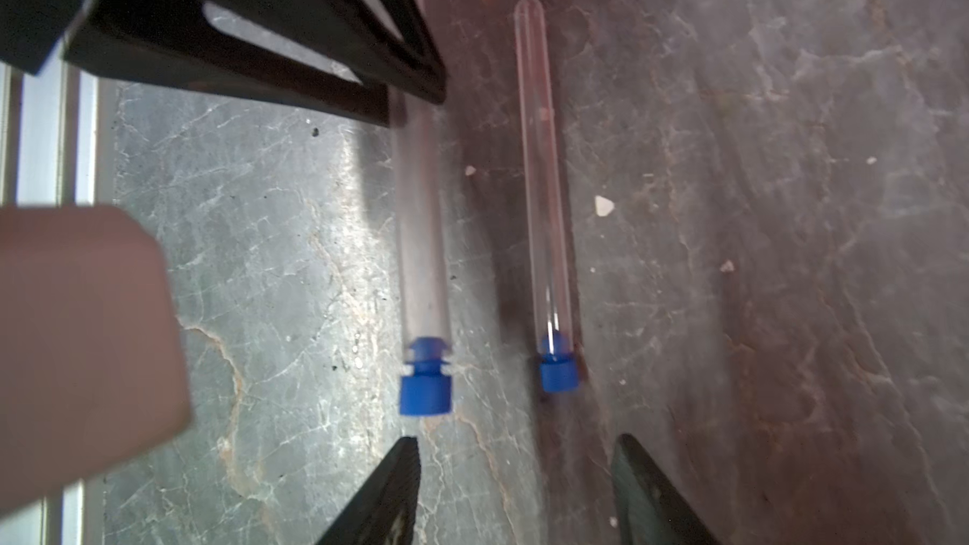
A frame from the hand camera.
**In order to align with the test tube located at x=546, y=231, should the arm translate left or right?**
Right

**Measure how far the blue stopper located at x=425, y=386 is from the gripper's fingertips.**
0.03 m

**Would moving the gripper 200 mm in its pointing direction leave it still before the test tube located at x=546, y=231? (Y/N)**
N

